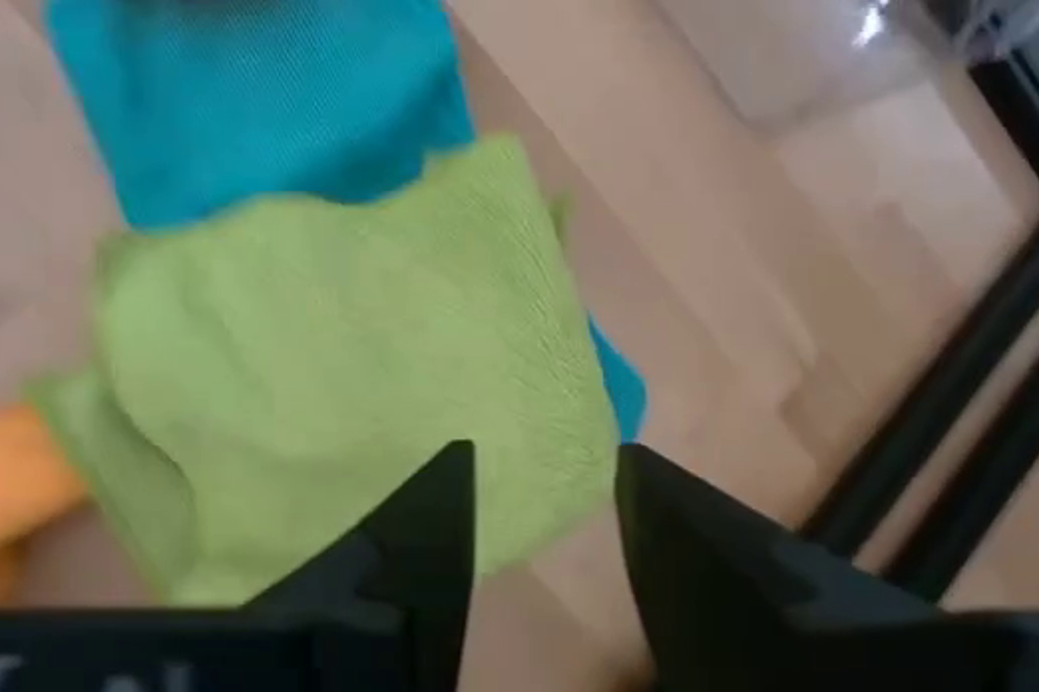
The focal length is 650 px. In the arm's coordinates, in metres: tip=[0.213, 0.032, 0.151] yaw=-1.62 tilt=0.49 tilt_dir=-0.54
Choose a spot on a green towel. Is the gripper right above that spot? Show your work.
Green towel: at (339, 358)
Where the gripper would land: (423, 426)
Offset right in the picture ~ -0.035 m
Offset up in the picture ~ 0.024 m
Picture right, in the arm's axes = (cos(yaw), sin(yaw)) = (cos(-1.62), sin(-1.62)) = (-0.049, -0.999)
Picture up, in the arm's axes = (-sin(yaw), cos(yaw)) = (0.999, -0.049)
Move = offset right * picture right + offset up * picture up = -0.035 * (-0.049, -0.999) + 0.024 * (0.999, -0.049) = (0.026, 0.034) m
New position = tip + move = (0.213, 0.032) + (0.026, 0.034) = (0.239, 0.066) m
Length of the move = sqrt(0.026**2 + 0.034**2) = 0.043 m
Lined up (within 0.02 m)? 0.043 >= 0.02, so no
